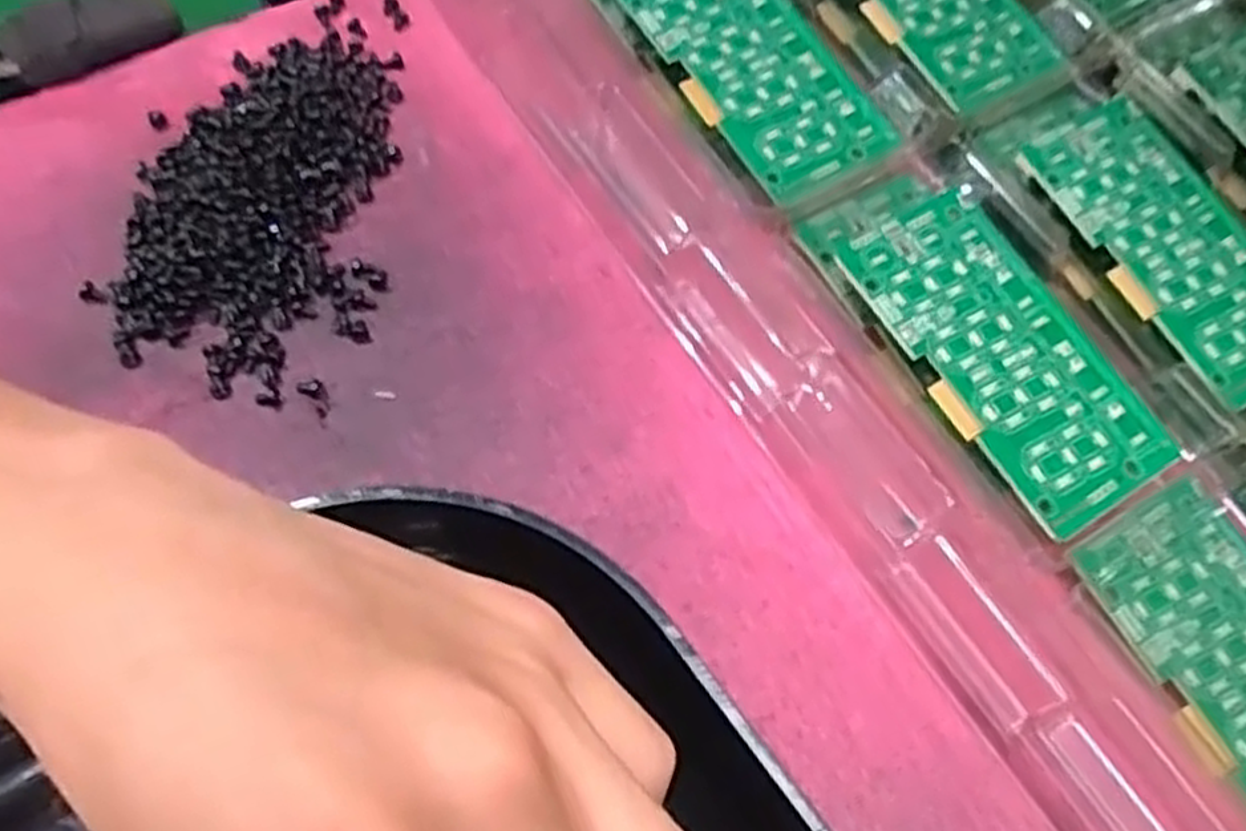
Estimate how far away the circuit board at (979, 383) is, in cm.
27.0
